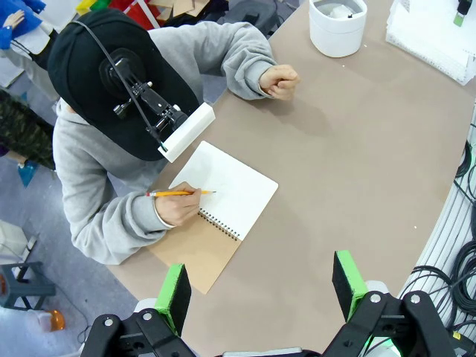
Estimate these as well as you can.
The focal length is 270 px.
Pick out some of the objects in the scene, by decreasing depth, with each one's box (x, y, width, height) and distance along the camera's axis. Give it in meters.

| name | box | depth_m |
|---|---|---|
| orange bottle | [48, 309, 17, 23] | 1.433 |
| gray plastic stool | [216, 0, 64, 36] | 1.321 |
| white cylindrical container | [28, 309, 24, 23] | 1.300 |
| coiled black cable | [455, 141, 17, 37] | 0.577 |
| spiral notebook | [149, 141, 129, 153] | 0.556 |
| white cylindrical container | [309, 0, 58, 57] | 0.510 |
| black cap | [48, 9, 151, 152] | 0.314 |

